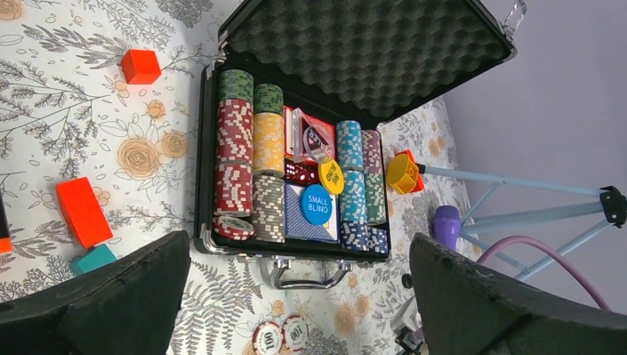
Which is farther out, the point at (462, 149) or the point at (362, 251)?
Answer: The point at (462, 149)
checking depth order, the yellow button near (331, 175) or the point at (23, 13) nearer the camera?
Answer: The point at (23, 13)
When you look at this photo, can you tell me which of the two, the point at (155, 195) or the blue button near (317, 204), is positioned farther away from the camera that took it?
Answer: The blue button near (317, 204)
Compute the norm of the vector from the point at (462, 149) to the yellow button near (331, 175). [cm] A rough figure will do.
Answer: 53 cm
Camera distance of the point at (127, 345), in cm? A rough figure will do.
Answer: 9 cm
